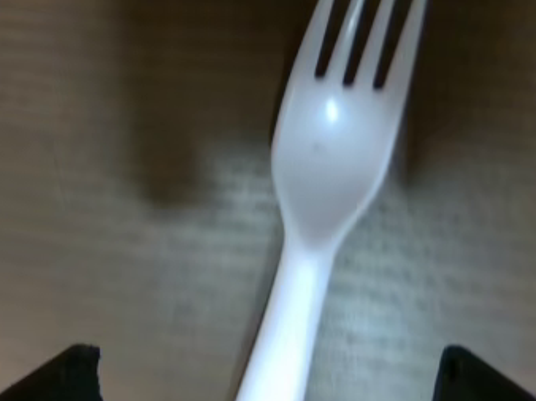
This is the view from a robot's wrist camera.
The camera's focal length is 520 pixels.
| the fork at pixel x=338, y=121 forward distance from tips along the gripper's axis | 3.5 cm |
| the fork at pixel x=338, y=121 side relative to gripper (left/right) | right |
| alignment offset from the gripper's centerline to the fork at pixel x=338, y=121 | right by 1.8 cm and up by 3.7 cm |
